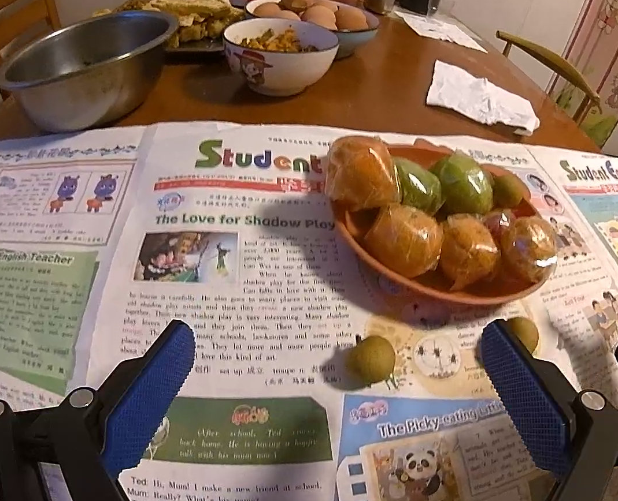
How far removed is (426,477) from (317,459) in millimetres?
51

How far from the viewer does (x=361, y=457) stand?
5.51 inches

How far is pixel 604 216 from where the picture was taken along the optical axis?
28.3 centimetres

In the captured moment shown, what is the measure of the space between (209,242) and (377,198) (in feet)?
0.322

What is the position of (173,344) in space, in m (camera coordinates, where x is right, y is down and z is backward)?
(-0.041, 0.029, -0.100)

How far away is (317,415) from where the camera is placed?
5.96 inches

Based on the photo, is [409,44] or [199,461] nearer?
[199,461]

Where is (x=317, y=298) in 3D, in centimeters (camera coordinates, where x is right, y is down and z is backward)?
(0.4, 2.6, -18.8)

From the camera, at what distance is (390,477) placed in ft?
0.439

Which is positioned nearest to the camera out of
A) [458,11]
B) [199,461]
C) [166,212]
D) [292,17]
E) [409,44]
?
[199,461]

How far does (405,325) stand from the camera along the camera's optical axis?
0.185m

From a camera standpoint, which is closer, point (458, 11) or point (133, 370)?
point (133, 370)

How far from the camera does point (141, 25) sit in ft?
0.969

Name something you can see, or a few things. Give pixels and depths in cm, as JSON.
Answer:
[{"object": "newspaper", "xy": [243, 321], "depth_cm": 17.6}]

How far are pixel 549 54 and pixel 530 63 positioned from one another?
0.415m

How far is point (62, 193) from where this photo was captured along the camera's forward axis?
0.701 ft

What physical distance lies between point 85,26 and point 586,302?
551 mm

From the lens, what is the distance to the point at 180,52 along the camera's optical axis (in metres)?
0.351
